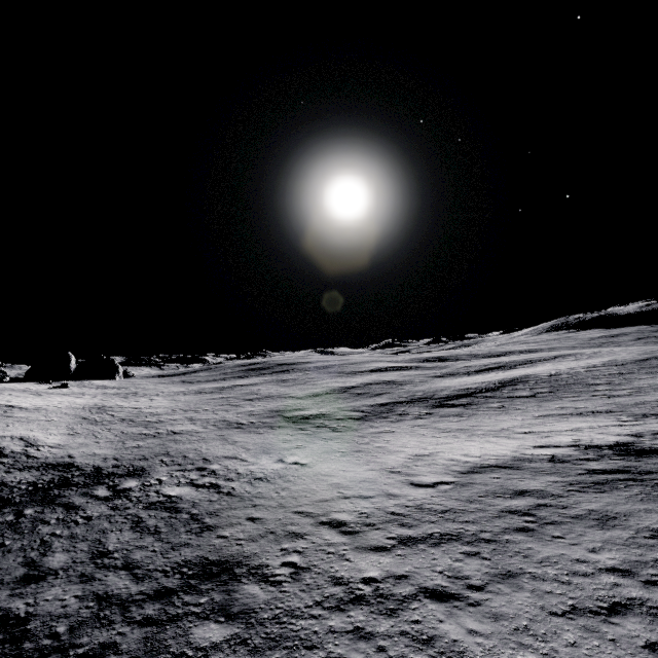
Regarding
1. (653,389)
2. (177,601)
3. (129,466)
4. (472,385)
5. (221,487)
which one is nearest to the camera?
(177,601)

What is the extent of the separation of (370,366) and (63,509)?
64.3 metres

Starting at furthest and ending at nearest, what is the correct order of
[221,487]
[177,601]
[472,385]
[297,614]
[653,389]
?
[472,385]
[653,389]
[221,487]
[177,601]
[297,614]

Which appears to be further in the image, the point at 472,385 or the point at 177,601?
the point at 472,385

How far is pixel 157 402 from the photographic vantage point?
156 ft

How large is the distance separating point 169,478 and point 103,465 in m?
6.24

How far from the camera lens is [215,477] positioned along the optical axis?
18375 millimetres

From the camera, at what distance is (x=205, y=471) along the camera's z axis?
19484 millimetres

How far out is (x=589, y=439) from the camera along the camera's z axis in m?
17.9

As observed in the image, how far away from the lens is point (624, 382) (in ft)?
89.9

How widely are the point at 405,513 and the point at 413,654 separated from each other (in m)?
5.76

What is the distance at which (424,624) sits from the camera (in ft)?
24.7

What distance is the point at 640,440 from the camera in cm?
1677

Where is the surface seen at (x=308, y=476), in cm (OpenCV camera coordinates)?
(-106, 779, 1738)

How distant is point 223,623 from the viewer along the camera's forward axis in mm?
8367

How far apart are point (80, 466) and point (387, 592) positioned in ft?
72.0

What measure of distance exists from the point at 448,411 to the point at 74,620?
26090 mm

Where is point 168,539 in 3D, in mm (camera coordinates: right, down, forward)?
(-6209, 8113, 12695)

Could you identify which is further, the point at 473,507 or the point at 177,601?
the point at 473,507

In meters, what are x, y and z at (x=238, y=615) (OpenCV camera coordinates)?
(-2.37, 7.46, 8.57)

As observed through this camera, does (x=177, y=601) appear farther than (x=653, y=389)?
No

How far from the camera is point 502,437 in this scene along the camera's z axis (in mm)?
20453

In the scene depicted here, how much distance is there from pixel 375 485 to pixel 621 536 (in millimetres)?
8629
